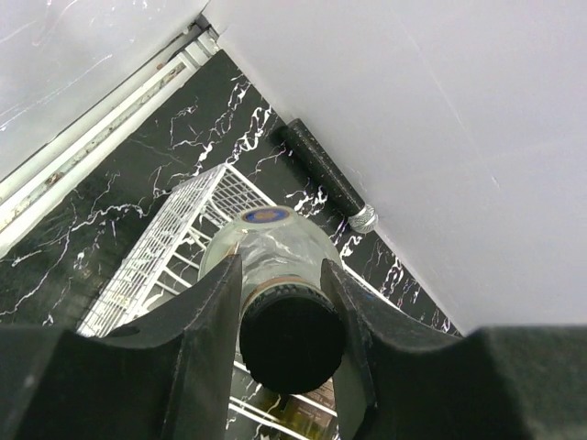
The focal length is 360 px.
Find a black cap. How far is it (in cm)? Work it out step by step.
Position in the image: (292, 330)
Opposite edges: (292, 283), (292, 393)
Size in the image = 393 - 283 = 110 px
True size: about 3.1 cm
Distance = focal length * true size / size in the image = 360 * 3.1 / 110 = 10.1 cm
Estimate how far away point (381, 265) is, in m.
0.689
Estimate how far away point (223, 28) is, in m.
0.514
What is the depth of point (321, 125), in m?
0.564
